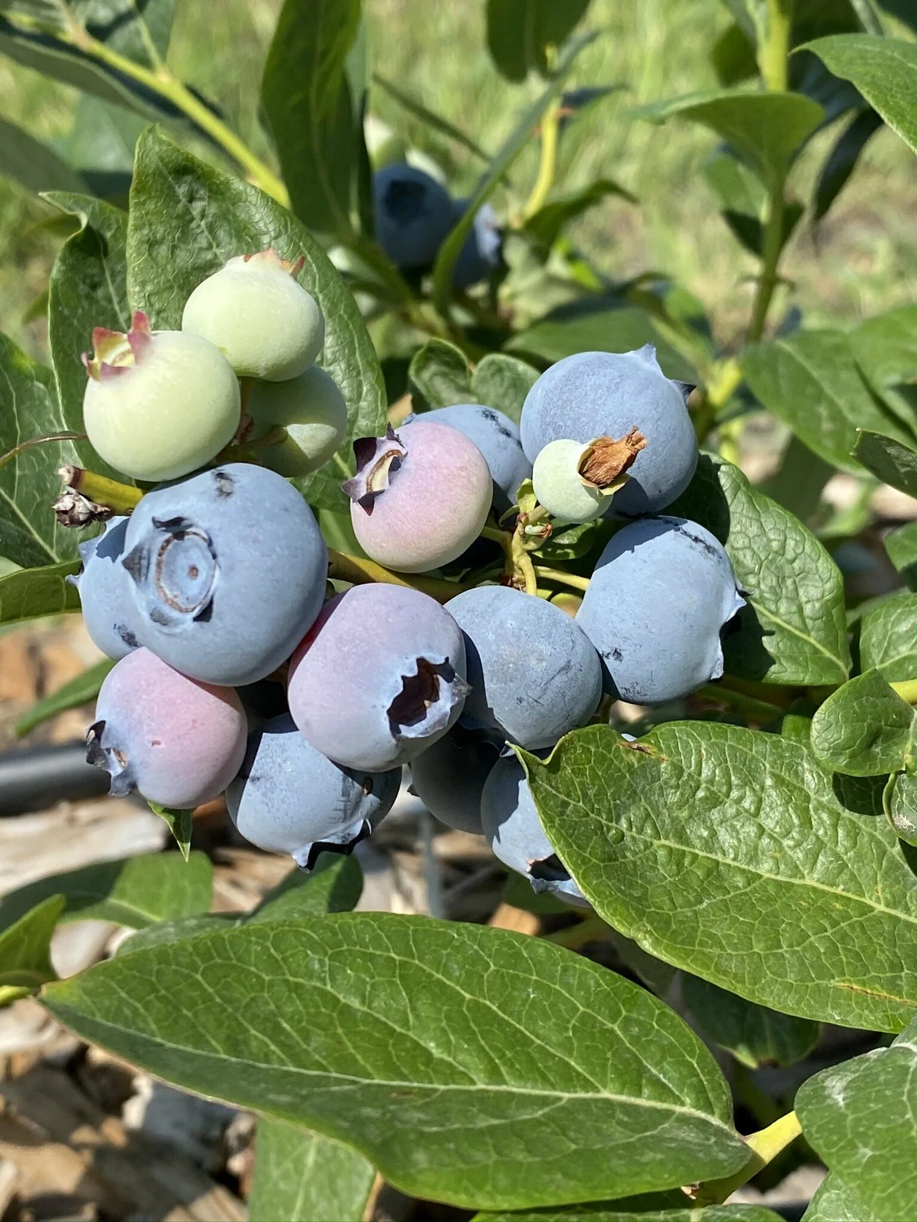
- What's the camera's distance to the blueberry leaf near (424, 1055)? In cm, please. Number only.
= 15.6
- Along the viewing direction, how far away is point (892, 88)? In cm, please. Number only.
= 18.1
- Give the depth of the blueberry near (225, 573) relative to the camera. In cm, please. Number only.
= 14.1
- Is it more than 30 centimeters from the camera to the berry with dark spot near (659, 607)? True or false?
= False
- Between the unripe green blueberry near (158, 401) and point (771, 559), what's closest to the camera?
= unripe green blueberry near (158, 401)
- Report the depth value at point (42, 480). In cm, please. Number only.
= 18.1
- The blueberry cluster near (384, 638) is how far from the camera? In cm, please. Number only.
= 14.6
